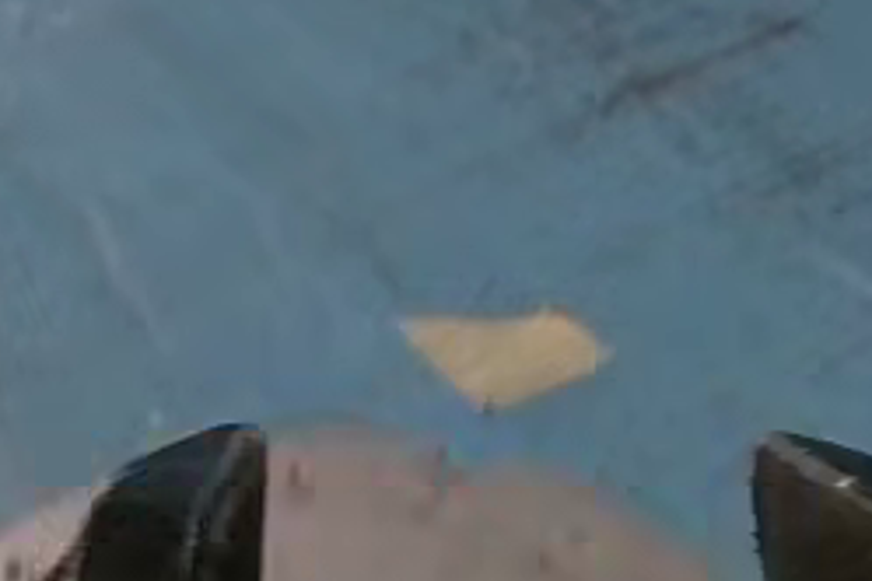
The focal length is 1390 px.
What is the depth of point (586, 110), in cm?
27.8
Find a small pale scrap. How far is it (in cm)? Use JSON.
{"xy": [499, 362], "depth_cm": 22.6}
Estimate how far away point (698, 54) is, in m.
0.29
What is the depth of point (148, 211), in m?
0.27
